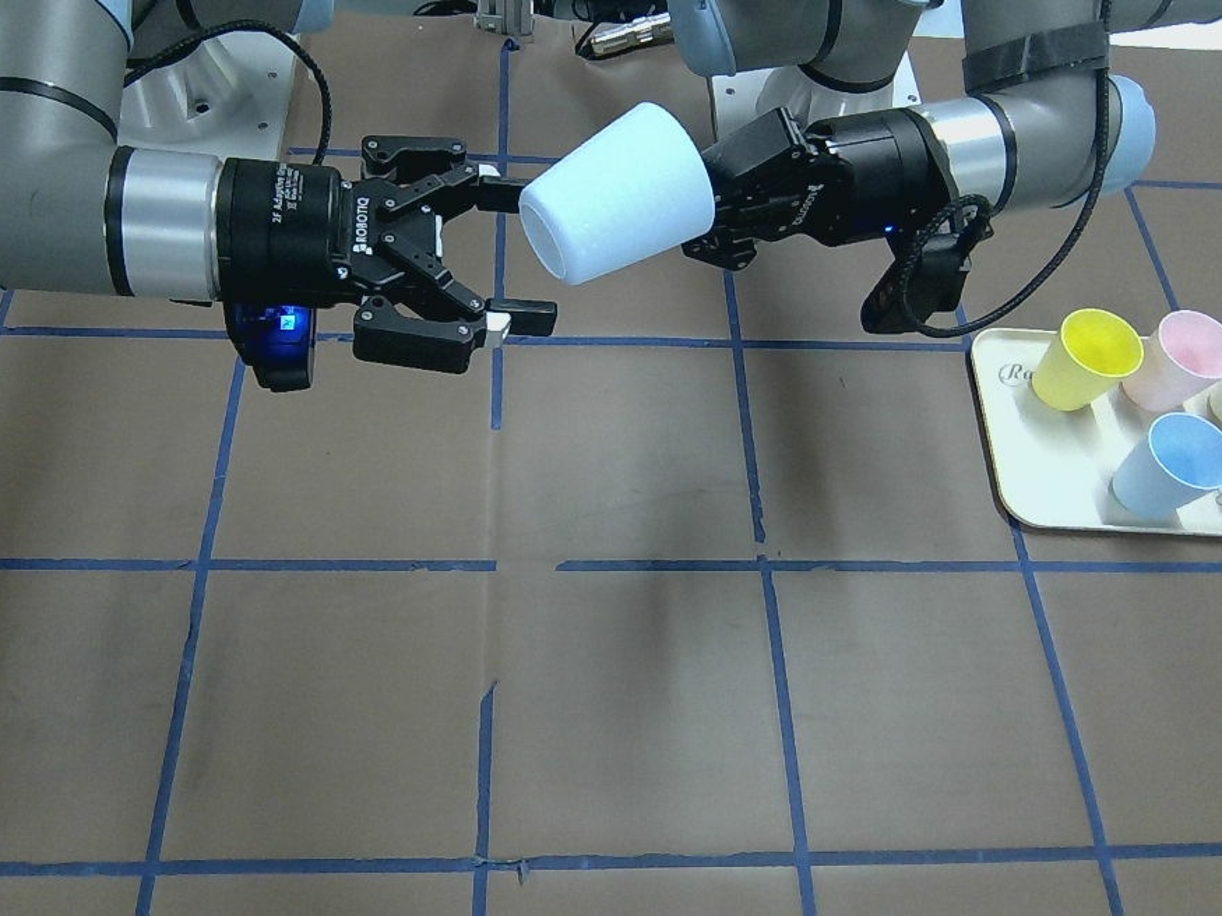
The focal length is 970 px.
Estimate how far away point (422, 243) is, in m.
0.516
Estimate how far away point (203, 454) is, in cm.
89.9
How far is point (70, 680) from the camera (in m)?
0.788
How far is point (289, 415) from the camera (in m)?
0.914
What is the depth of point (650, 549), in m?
0.864
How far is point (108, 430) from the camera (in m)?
0.901
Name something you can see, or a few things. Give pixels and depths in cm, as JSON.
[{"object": "pink plastic cup", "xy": [1189, 351], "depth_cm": 94.3}, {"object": "yellow plastic cup", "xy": [1083, 363], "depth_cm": 90.1}, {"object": "cream plastic tray", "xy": [1052, 469], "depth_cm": 91.8}]
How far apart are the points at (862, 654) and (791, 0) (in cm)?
60.0
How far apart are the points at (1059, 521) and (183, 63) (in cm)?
98.0
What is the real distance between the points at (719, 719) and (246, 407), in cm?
51.5
